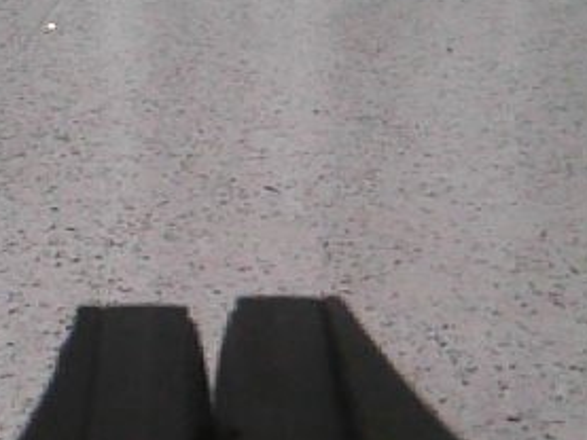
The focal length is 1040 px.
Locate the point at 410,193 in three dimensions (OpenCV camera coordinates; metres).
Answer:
(0.040, -0.010, 0.371)

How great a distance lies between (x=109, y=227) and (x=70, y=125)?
80 mm

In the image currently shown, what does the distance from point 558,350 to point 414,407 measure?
0.723 ft

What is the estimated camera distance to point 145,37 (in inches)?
19.49

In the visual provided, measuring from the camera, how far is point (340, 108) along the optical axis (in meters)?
0.43

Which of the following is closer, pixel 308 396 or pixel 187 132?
pixel 308 396

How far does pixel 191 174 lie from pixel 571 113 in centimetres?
16.5

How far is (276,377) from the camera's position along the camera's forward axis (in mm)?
94

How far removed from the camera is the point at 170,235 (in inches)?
13.34

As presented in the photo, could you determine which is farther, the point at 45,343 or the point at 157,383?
the point at 45,343

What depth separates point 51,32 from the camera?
1.626 feet

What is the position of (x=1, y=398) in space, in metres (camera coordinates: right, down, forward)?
(-0.074, 0.045, 0.267)

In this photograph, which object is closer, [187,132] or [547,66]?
[187,132]

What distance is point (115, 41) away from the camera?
0.49 metres

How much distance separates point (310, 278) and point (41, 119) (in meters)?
0.15

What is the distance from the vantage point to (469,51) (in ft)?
1.63

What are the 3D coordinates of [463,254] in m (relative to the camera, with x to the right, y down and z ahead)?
(0.053, 0.010, 0.339)

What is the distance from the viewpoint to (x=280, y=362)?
0.10 m

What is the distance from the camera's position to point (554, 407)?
0.912ft

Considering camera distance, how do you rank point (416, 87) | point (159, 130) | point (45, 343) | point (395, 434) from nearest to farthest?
point (395, 434) < point (45, 343) < point (159, 130) < point (416, 87)

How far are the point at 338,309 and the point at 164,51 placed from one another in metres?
0.39

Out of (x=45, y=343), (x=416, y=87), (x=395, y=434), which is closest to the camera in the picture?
(x=395, y=434)

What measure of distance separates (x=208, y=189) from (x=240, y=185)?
0.01m
